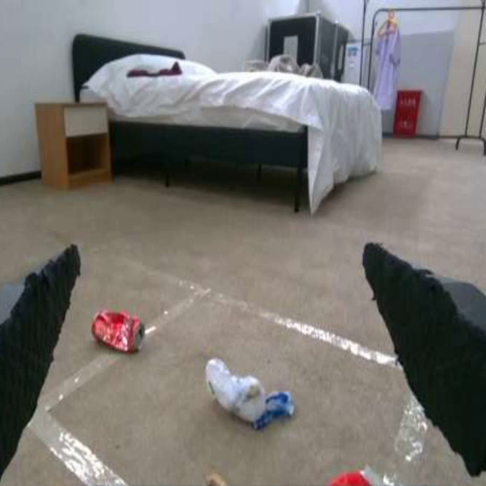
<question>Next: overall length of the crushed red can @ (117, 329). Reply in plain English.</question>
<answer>My estimate is 13.9 cm.</answer>
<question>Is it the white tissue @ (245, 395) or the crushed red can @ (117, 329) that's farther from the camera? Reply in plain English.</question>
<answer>The crushed red can, it's more distant.</answer>
